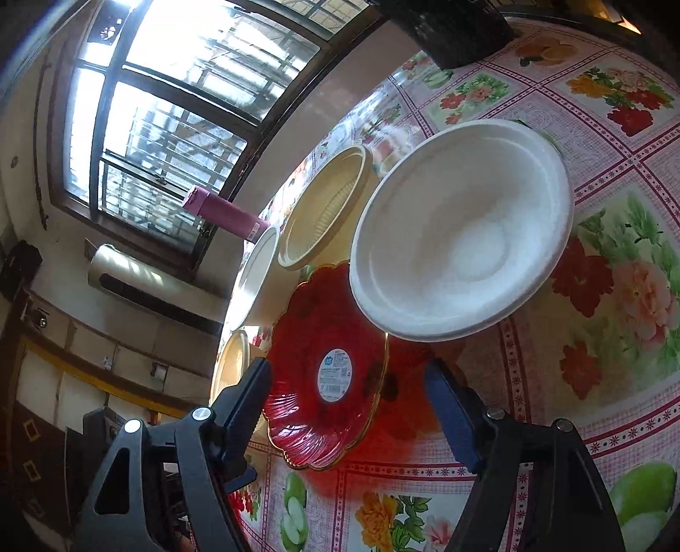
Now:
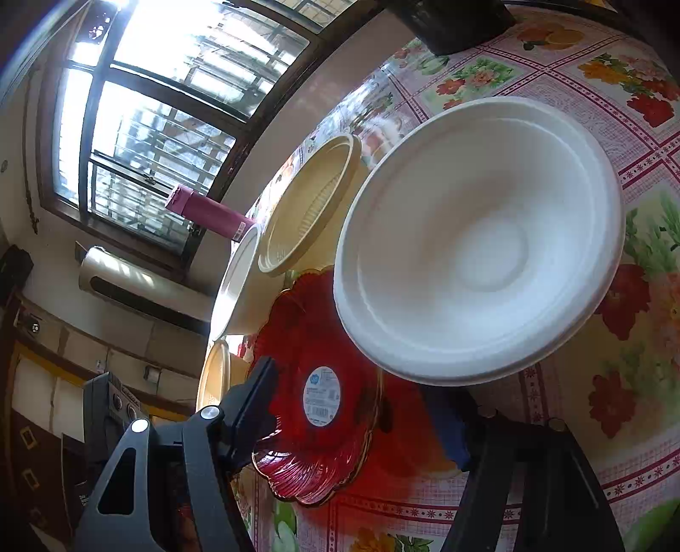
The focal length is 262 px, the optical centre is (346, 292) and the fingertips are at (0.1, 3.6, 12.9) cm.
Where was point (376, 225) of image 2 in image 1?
[385, 226]
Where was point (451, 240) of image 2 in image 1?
[448, 239]
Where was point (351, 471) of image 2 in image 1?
[358, 439]
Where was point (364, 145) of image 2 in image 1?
[375, 153]
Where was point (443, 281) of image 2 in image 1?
[441, 272]
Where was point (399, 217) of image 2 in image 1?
[405, 219]
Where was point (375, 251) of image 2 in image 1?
[384, 247]
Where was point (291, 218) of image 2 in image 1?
[308, 220]
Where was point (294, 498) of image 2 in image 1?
[306, 465]
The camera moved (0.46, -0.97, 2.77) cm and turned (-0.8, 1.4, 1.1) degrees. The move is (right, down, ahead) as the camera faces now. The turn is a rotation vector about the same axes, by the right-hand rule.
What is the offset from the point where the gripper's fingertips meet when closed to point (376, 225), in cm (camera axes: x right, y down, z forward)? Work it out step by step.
Same point in image 1: (385, 226)
Lens distortion: small
Without the rotation = (385, 226) rotated by (0.8, -1.4, -1.1) degrees = (377, 222)
Parallax in y = 222 - 225 = -3 px, too small to triangulate
Depth ~ 13.3 cm
Right of the camera = (x - centre x) * depth / focal length = (376 - 346) * 13.3 / 262 = 1.5 cm
Down from the camera = (y - centre y) * depth / focal length = (225 - 292) * 13.3 / 262 = -3.4 cm
From the fingertips = (right, down, depth) - fingertips = (1.5, -3.4, 13.3) - (0.1, 3.6, 12.9) = (1.4, -7.0, 0.4) cm
Would the fingertips close on that exact spot? no
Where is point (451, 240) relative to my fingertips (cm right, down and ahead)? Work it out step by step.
Same point in image 1: (448, 239)
Lens distortion: small
Without the rotation = (448, 239) rotated by (0.8, -1.4, -1.1) degrees = (440, 234)
Parallax in x = 440 - 451 = -11 px
Pixels from centre = 440 - 346 = 94 px
Depth = (focal length * move right - pixels from centre * move ahead) / parallax = (262 * 0.46 - 94 * 2.77) / (-11) = (120.52 - 260.38) / (-11) = -139.86 / (-11) = 12.7 cm
Right of the camera ~ 5.4 cm
Down from the camera ~ -2.7 cm
From the fingertips = (right, down, depth) - fingertips = (5.4, -2.7, 12.7) - (0.1, 3.6, 12.9) = (5.3, -6.3, -0.2) cm
Would the fingertips close on that exact spot? no
